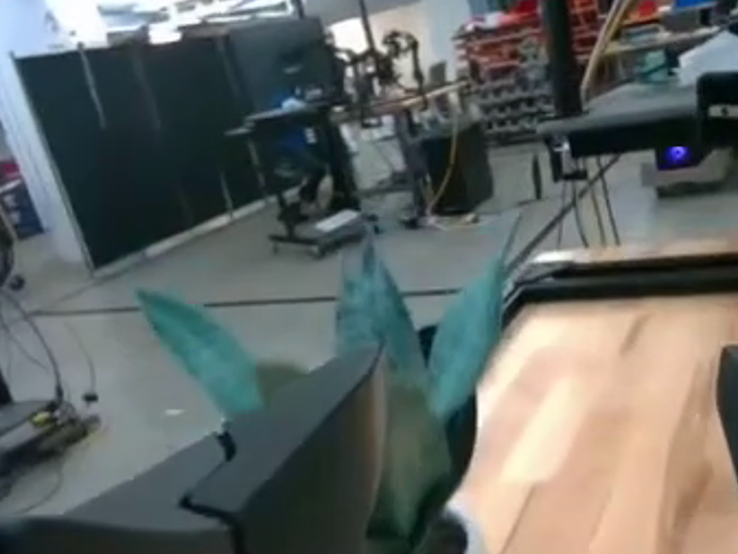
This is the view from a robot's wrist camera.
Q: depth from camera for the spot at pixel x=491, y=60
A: 4.74 m
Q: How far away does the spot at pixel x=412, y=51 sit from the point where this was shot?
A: 5.04 m
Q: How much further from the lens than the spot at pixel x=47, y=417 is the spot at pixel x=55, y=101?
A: 1.51 m
